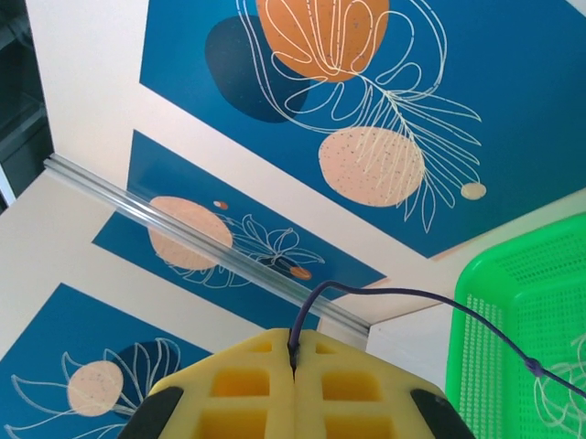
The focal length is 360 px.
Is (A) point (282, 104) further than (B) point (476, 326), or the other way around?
(B) point (476, 326)

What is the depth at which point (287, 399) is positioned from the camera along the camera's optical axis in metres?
0.06

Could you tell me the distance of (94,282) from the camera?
31.77 inches

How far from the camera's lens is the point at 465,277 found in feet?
2.06

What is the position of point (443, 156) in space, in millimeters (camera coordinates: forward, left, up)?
(507, -216, 89)

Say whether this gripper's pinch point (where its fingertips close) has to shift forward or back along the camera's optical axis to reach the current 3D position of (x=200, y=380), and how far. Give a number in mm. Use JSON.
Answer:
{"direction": "back", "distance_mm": 28}

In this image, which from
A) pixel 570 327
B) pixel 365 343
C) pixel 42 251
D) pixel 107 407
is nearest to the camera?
pixel 570 327

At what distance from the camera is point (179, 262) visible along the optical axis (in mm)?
909

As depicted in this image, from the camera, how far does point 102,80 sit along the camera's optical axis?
61.1cm

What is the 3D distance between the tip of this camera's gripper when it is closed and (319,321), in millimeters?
953

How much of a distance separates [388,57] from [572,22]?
173mm

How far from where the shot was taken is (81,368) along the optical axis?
730 millimetres

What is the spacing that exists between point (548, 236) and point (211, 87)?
0.55 meters

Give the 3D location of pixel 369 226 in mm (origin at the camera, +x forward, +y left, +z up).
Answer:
(688, -149, -13)

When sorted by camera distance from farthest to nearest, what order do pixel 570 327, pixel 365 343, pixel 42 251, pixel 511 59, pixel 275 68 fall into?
pixel 365 343
pixel 42 251
pixel 570 327
pixel 275 68
pixel 511 59

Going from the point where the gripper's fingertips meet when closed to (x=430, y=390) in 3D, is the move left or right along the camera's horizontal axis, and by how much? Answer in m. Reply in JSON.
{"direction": "right", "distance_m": 0.023}

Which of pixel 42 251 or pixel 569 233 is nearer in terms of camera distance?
pixel 569 233

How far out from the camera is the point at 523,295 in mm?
611

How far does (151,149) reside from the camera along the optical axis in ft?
2.36

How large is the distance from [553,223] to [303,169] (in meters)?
0.39

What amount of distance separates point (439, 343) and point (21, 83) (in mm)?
3308

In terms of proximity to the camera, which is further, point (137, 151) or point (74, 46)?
point (137, 151)

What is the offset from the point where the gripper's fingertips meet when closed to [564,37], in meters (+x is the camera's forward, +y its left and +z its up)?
(0.257, -0.268, 0.213)

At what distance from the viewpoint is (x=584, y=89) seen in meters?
0.38

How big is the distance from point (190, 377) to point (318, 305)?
97.0 centimetres

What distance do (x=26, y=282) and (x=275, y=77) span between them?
0.68m

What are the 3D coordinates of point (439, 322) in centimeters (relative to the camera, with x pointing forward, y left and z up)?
(77.2, -31.9, -22.2)
